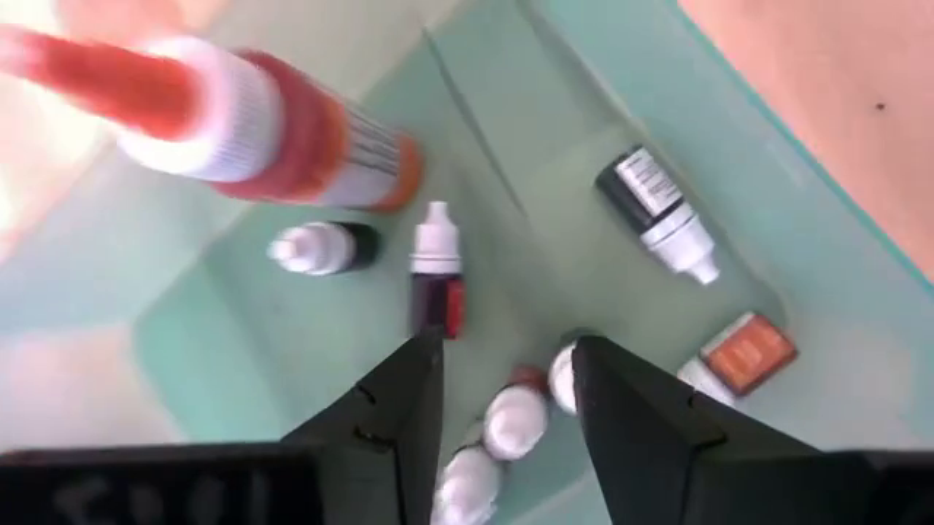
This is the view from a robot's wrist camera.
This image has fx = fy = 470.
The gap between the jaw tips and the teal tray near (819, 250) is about 11.2 centimetres.
